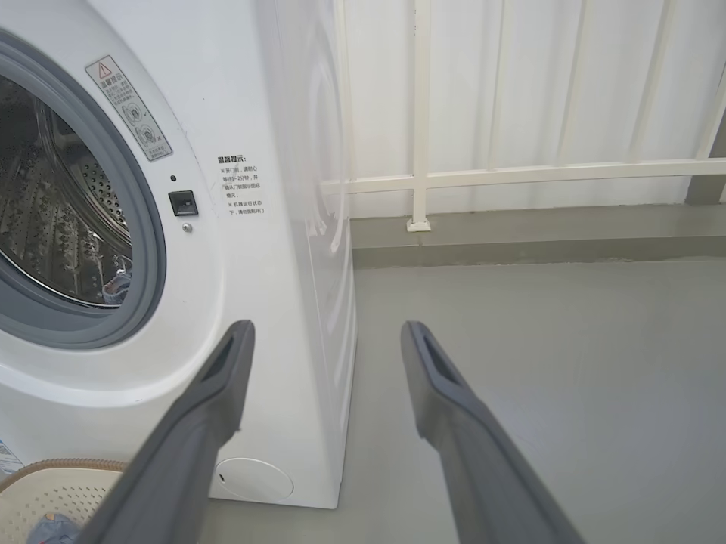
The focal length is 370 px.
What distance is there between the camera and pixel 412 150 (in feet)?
3.511

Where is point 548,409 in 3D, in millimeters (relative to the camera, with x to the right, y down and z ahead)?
(310, 231, 660)

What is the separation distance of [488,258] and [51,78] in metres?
1.028

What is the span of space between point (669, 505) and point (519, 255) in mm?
670

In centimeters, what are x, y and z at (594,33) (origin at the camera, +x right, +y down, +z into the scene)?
(55.8, -57.8, 93.9)

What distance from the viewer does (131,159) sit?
28.9 centimetres

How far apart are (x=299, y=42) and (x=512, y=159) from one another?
0.918 meters

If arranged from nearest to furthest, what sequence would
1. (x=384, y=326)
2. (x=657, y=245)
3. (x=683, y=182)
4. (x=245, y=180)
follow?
(x=245, y=180)
(x=384, y=326)
(x=657, y=245)
(x=683, y=182)

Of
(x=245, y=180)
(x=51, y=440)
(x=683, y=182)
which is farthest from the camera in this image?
(x=683, y=182)

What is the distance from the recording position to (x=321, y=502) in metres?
0.496

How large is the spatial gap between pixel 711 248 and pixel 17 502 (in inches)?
60.63

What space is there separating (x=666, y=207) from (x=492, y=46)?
2.420 feet

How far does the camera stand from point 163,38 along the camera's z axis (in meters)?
0.228

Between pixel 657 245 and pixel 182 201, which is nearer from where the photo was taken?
pixel 182 201

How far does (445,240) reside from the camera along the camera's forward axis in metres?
1.101

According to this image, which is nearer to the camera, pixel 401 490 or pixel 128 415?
pixel 128 415

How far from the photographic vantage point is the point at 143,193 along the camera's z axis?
0.993 feet

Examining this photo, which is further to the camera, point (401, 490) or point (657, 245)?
point (657, 245)

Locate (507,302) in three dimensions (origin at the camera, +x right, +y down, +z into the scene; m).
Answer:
(0.344, 0.073, 0.935)

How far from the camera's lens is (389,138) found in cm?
105.6

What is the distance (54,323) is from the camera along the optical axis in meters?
0.405

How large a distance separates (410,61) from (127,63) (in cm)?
86.2

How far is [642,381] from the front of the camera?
2.303 feet
